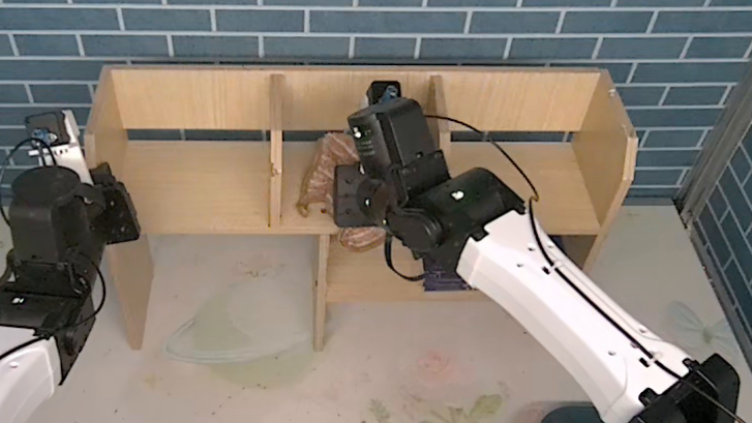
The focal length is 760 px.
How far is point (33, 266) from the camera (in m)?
0.637
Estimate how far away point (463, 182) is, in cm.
63.8
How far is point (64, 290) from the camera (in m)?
0.641
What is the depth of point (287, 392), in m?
1.011
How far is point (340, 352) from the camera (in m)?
1.061
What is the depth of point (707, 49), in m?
1.058
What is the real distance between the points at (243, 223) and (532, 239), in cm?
36.5
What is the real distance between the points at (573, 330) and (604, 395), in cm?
5.1
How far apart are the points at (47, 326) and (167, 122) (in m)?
0.391
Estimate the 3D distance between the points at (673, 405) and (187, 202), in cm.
54.7
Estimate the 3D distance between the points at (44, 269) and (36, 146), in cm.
12.1
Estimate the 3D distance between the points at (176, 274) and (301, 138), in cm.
34.3
